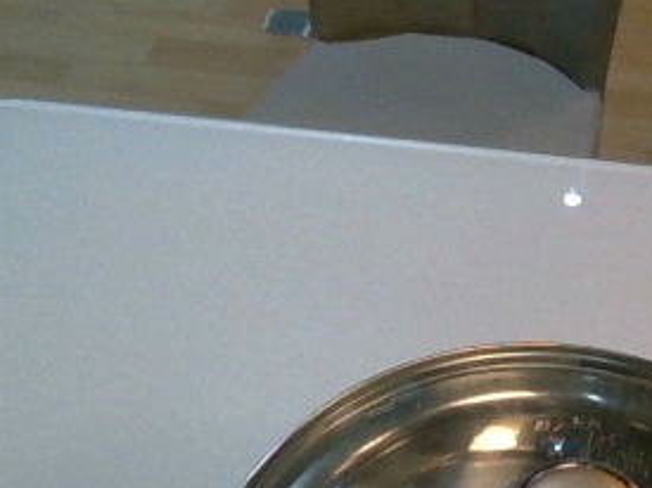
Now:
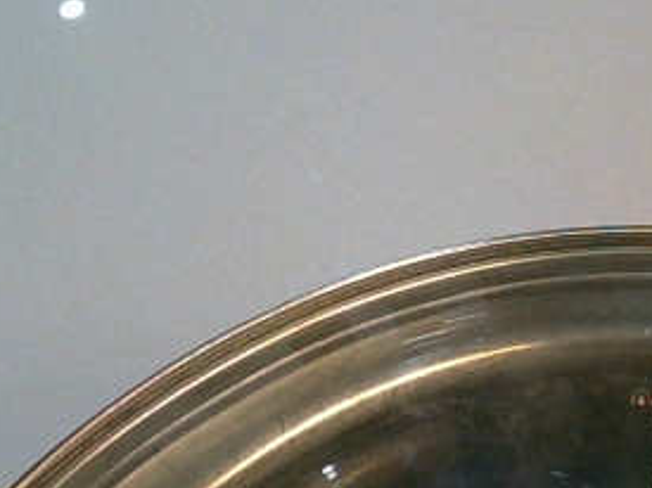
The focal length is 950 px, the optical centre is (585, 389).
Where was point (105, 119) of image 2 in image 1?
[171, 280]
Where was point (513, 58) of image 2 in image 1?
[446, 253]
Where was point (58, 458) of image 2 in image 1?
[309, 420]
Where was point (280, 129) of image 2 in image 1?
[294, 291]
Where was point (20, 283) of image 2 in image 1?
[124, 381]
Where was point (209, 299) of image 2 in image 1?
[256, 395]
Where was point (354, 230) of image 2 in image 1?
[348, 356]
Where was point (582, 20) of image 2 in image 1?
[490, 231]
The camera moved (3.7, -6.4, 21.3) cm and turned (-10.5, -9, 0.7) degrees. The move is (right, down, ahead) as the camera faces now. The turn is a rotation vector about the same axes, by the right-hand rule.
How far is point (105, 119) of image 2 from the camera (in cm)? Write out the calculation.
Match in image 1: (171, 280)
Lens distortion: small
With the camera's turn undone = (171, 280) rotated by (10.5, 9, -0.7) degrees = (325, 113)
Parallax in x = 325 - 105 = 220 px
Pixels from centre = 325 - 585 = -260 px
Depth = (focal length · move right - pixels from centre · move ahead) / parallax = (950 · 3.7 - (-260) · 21.3) / 220 = (3515 - (-5538)) / 220 = 9053 / 220 = 41.1 cm
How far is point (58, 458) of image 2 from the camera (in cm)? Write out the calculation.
Match in image 1: (309, 420)
Lens distortion: small
With the camera's turn undone = (309, 420) rotated by (10.5, 9, -0.7) degrees = (463, 249)
Parallax in x = 463 - 58 = 405 px
Pixels from centre = 463 - 585 = -122 px
Depth = (focal length · move right - pixels from centre · move ahead) / parallax = (950 · 3.7 - (-122) · 21.3) / 405 = (3515 - (-2598.6)) / 405 = 6113.6 / 405 = 15.1 cm
